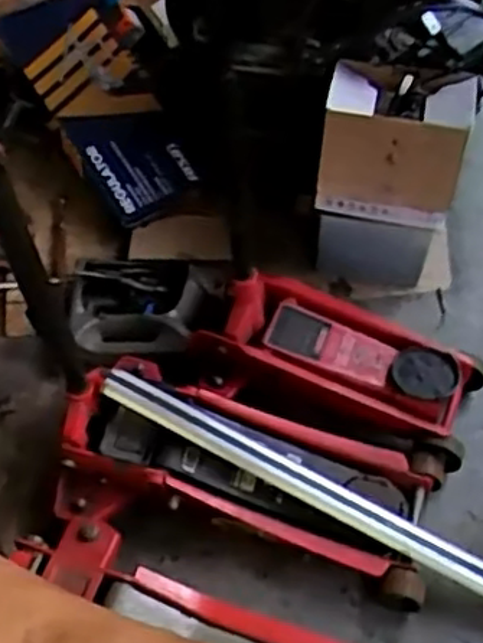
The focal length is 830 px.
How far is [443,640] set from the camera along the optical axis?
1251 millimetres

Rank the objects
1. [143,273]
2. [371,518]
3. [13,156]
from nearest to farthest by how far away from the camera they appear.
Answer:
[371,518] → [143,273] → [13,156]

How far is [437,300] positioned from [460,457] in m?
0.35

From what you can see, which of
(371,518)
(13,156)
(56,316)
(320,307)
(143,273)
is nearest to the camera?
(56,316)

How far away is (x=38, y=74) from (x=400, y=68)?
813mm

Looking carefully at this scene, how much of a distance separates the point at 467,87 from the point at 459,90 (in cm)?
1.4

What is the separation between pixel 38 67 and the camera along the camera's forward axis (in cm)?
179.8

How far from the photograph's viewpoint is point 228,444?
1.31m

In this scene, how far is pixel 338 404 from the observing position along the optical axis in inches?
55.94

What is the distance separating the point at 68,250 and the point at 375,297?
0.67 metres

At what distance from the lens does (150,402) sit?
132.4 centimetres

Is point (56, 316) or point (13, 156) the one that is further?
point (13, 156)

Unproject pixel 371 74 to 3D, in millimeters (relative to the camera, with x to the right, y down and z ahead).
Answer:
(212, -404, 1392)

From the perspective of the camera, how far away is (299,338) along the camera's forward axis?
4.783 feet

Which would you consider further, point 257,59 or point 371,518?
point 257,59

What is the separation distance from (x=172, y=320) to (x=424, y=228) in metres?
0.49

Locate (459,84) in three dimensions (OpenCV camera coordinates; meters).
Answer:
(0.349, -0.380, 1.371)

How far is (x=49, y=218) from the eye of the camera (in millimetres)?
1850

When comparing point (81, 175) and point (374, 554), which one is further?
point (81, 175)

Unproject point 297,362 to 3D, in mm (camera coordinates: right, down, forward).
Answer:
(97, 72, 1442)

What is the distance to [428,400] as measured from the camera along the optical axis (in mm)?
1396

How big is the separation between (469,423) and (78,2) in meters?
1.29

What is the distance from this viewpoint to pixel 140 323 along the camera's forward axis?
1.54 meters
